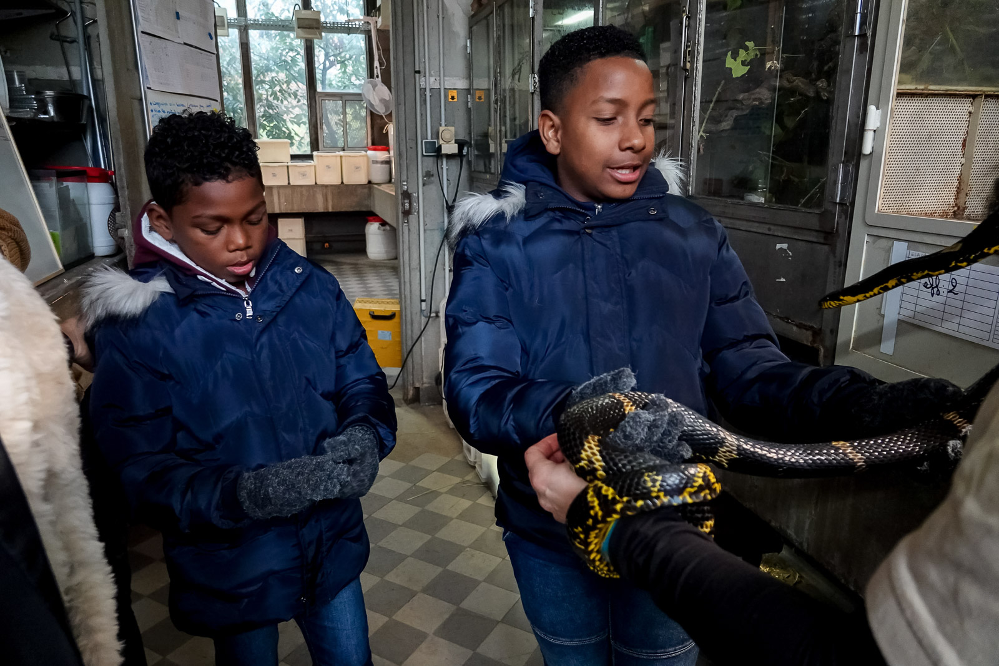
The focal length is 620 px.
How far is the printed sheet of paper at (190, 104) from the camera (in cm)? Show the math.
Endpoints: (148, 113), (219, 102)
Physical size ≈ 30.2 cm
Apparent size = √((219 - 148)² + (113 - 102)²) = 72 px
Distance from the camera = focal length · physical size / apparent size = 620 · 30.2 / 72 = 260.1 cm
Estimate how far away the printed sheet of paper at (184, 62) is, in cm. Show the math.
Endpoints: (142, 60), (217, 73)
Physical size ≈ 33.6 cm
Apparent size = √((217 - 142)² + (73 - 60)²) = 76 px
Distance from the camera = focal length · physical size / apparent size = 620 · 33.6 / 76 = 274.1 cm
